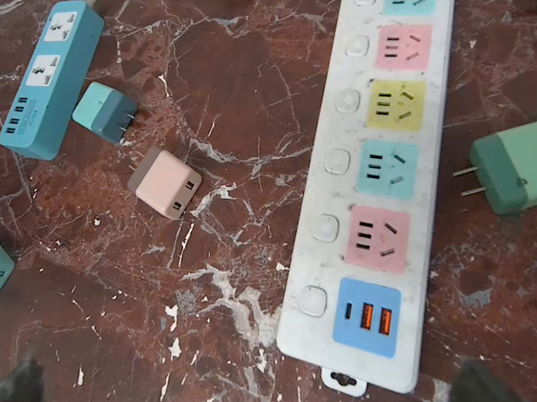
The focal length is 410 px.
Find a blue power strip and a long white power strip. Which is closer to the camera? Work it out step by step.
Blue power strip: at (34, 126), depth ≈ 39.2 cm
Long white power strip: at (357, 278), depth ≈ 24.3 cm
Comparison: 24.3 < 39.2
Closer to the camera: long white power strip
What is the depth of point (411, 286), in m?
0.231
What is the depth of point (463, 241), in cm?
25.7
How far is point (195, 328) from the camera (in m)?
0.298
